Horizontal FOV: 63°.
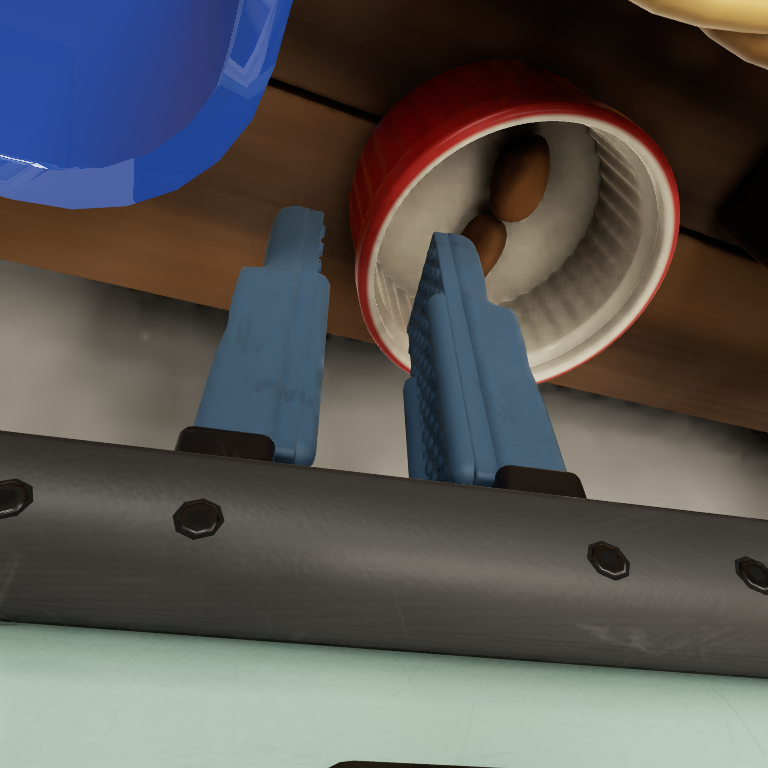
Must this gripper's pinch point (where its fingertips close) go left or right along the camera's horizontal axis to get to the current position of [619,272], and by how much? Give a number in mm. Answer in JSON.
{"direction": "right", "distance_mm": 76}

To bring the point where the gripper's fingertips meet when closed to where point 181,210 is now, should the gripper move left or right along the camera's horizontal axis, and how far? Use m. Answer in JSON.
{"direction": "left", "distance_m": 0.060}

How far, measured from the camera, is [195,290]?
0.21 m

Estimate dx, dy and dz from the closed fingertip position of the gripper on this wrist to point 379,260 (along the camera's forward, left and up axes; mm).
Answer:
(55, -2, 14)

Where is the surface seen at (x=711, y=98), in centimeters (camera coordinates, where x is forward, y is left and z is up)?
(19.4, -10.2, 8.9)

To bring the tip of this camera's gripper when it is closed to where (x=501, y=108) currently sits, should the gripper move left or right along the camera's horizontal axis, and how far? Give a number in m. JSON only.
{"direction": "right", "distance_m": 0.031}

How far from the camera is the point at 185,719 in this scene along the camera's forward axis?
4.7cm

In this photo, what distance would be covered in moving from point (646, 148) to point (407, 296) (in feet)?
0.29

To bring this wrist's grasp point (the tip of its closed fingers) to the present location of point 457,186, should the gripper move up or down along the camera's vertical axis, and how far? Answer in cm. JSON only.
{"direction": "up", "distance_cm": 3.4}

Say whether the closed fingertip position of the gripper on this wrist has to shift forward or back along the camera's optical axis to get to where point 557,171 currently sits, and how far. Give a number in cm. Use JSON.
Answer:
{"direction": "forward", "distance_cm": 4.3}

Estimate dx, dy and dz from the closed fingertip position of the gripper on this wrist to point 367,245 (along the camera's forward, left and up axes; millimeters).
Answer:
(8, 1, 8)

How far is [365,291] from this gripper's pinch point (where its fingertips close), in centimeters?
1.6

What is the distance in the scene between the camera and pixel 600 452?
0.40 m

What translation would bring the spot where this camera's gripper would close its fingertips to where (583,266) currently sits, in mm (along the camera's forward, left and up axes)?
(58, -71, 12)

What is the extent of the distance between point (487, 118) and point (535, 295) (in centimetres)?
8.9

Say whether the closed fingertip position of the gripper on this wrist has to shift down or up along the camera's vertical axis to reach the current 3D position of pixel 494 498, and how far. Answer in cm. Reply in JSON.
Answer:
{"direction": "down", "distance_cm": 4.0}

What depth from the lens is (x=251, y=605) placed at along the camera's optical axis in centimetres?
5.5

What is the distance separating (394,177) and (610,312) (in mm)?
85

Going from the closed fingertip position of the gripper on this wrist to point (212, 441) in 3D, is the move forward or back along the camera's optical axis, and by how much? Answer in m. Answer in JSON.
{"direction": "back", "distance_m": 0.072}

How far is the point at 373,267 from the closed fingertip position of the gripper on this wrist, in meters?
0.01
